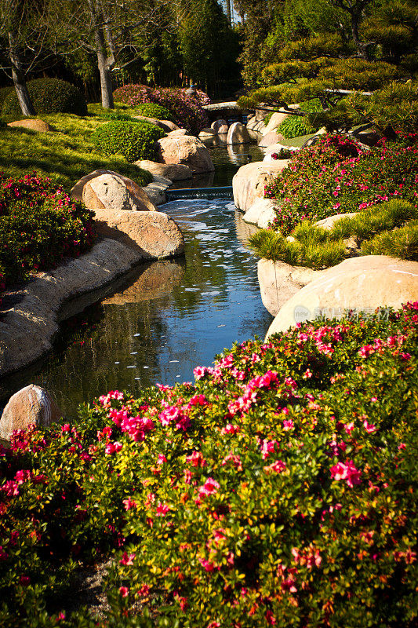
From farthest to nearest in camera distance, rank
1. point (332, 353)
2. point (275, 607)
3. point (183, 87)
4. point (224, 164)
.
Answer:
point (183, 87), point (224, 164), point (332, 353), point (275, 607)

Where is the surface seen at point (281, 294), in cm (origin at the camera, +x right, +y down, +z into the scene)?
(100, -27, 695)

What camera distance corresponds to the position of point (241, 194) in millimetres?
14445

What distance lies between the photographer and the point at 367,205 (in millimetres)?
8930

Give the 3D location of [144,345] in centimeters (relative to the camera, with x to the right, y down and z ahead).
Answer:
(-88, 42, 682)

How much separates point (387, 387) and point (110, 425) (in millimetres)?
1986

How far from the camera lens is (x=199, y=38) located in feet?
144

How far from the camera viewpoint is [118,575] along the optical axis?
265 centimetres

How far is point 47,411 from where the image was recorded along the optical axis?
4.80 metres

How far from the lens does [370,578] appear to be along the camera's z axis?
214 cm

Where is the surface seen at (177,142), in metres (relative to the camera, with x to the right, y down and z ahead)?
(-1.34, -7.30, 21.34)

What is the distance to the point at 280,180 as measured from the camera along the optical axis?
12414 mm

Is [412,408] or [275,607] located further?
[412,408]

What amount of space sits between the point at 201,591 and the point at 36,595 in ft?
2.62

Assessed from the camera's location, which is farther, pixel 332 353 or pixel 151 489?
pixel 332 353

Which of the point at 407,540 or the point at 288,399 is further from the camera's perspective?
the point at 288,399

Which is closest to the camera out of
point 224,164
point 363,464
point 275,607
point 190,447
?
point 275,607

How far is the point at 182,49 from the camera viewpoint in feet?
141

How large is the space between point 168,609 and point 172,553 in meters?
0.23

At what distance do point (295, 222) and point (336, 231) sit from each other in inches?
122

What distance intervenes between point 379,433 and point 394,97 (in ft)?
27.3

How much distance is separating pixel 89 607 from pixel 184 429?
1.12 m

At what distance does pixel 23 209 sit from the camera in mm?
9336
